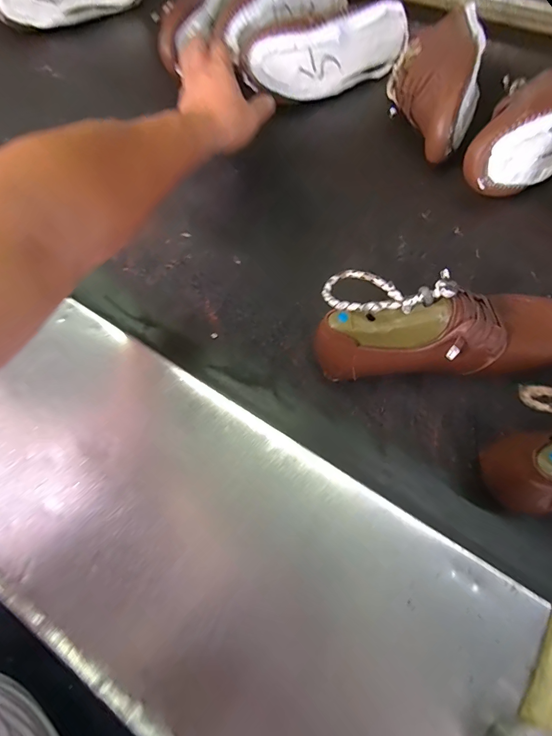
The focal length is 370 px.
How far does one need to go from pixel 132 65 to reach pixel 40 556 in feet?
2.729

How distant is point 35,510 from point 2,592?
2.40 inches

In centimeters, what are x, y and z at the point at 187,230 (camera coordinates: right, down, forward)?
(-11.0, -16.6, 46.3)

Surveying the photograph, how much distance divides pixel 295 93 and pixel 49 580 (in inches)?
24.46

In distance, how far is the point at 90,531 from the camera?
291mm

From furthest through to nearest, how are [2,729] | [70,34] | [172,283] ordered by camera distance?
1. [70,34]
2. [172,283]
3. [2,729]

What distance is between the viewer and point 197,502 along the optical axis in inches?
11.70

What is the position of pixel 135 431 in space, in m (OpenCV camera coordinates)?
(-0.125, 0.058, 0.322)

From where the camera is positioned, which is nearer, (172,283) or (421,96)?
(172,283)

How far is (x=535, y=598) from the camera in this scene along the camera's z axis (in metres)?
0.255

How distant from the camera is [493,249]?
427 mm

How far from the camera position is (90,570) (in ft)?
0.919

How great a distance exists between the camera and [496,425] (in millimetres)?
348

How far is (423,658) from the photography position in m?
0.244

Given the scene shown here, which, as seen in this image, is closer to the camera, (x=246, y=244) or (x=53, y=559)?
(x=53, y=559)

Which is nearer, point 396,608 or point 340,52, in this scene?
point 396,608

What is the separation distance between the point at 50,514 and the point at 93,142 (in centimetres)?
29.1

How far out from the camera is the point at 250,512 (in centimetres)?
29.3

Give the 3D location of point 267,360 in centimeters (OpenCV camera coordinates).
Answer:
(-1.0, -0.7, 39.1)

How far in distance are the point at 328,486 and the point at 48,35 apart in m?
0.870

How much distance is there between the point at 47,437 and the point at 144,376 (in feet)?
0.332

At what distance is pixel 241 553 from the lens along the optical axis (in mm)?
281

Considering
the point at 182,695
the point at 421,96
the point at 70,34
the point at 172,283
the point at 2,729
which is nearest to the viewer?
the point at 182,695
